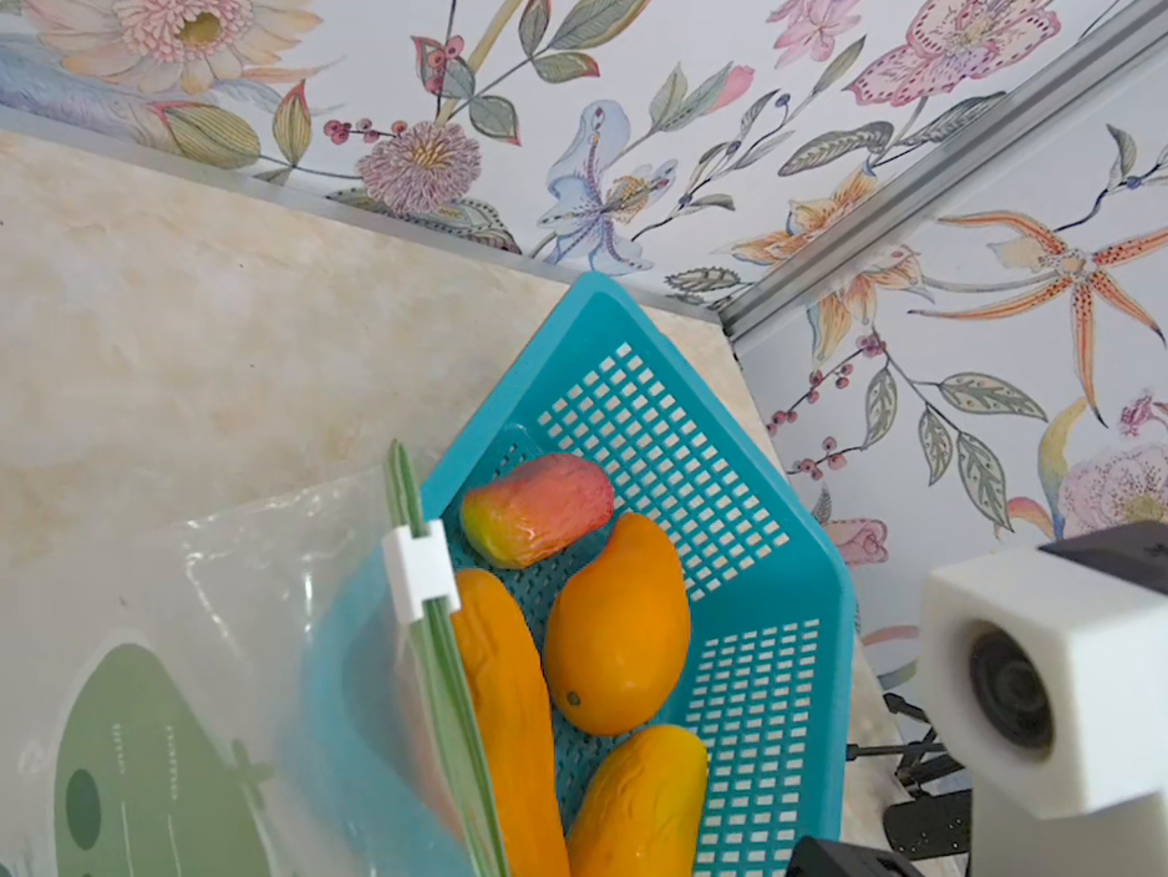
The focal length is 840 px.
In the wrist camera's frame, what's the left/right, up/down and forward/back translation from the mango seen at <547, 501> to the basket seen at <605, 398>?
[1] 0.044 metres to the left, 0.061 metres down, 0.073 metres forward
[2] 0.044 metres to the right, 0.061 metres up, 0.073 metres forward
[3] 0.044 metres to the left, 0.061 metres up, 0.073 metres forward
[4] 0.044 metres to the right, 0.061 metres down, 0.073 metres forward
[2] 0.044 metres to the right, 0.061 metres up, 0.073 metres forward
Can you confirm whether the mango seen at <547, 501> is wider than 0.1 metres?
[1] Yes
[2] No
[2] No
